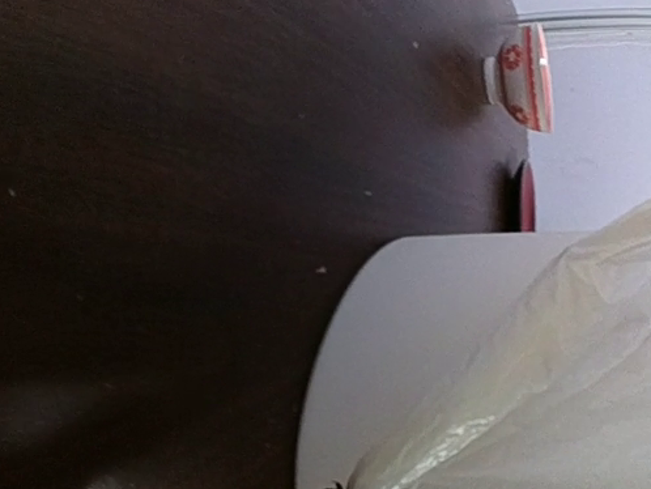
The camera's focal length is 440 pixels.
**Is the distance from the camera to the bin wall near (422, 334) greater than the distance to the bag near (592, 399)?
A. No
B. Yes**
B

